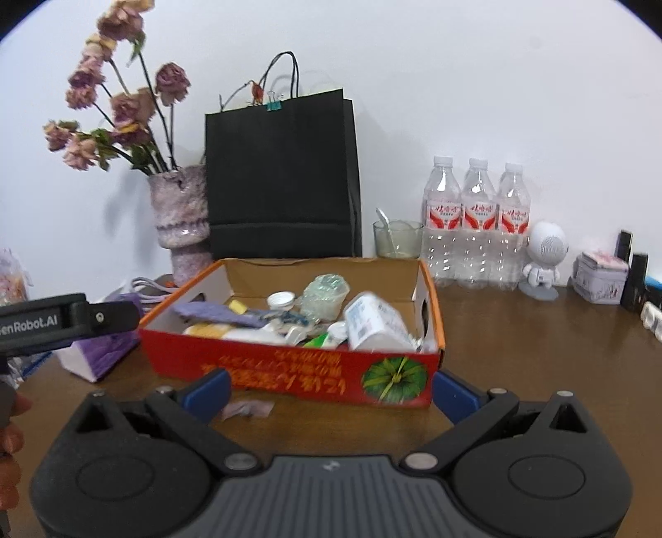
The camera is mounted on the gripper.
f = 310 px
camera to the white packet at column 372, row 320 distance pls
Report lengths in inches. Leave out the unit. 11.1
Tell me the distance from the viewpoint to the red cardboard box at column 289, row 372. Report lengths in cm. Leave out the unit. 28.1
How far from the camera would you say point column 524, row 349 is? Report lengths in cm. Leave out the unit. 34.0
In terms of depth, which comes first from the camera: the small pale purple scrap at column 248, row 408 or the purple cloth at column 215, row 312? small pale purple scrap
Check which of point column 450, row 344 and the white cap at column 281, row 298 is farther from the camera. white cap at column 281, row 298
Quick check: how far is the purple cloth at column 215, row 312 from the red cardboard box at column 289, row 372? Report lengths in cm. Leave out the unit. 12.4
